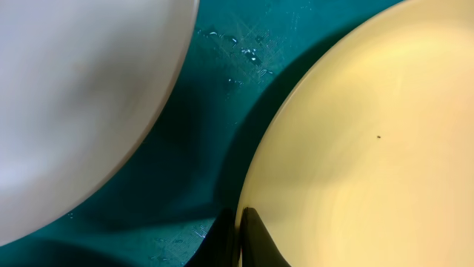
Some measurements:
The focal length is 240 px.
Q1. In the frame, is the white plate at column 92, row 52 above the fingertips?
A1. yes

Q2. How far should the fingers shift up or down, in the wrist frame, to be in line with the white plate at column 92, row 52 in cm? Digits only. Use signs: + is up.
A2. 6.2

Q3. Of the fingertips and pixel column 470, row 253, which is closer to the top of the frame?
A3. the fingertips

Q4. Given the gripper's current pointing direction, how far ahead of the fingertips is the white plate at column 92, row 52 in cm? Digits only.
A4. 1.4

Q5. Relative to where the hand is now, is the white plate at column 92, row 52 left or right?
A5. left

